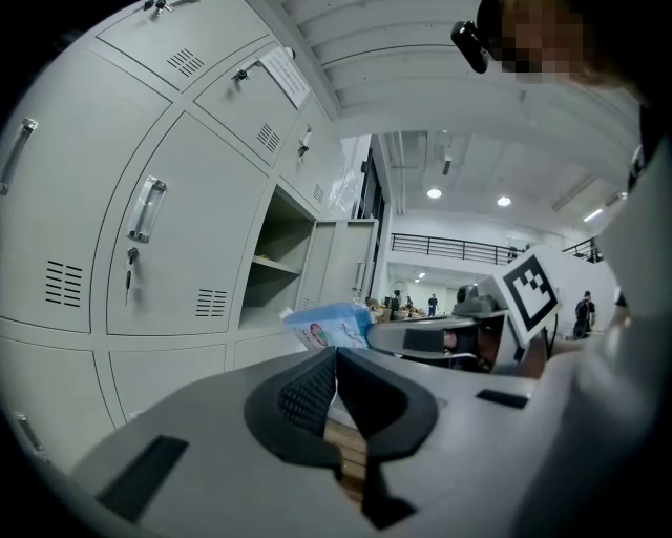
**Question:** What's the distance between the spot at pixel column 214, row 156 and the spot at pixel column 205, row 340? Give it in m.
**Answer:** Around 0.404 m.

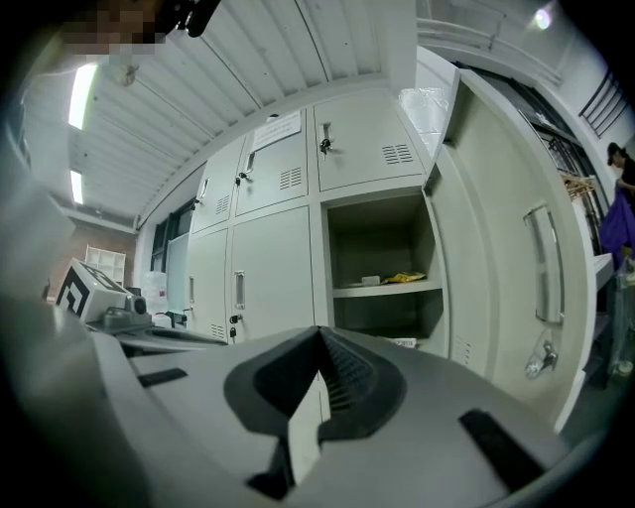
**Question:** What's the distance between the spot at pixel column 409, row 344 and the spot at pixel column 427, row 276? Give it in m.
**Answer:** Around 0.228 m.

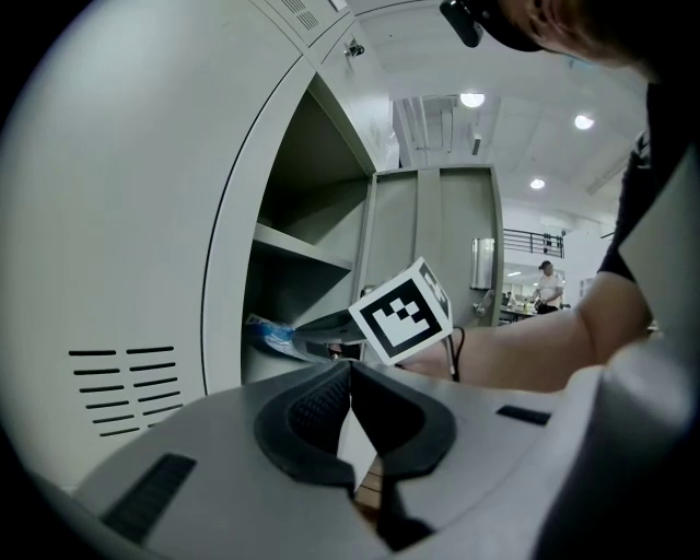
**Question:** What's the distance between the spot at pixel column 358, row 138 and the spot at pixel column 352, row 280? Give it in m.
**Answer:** Around 0.298 m.

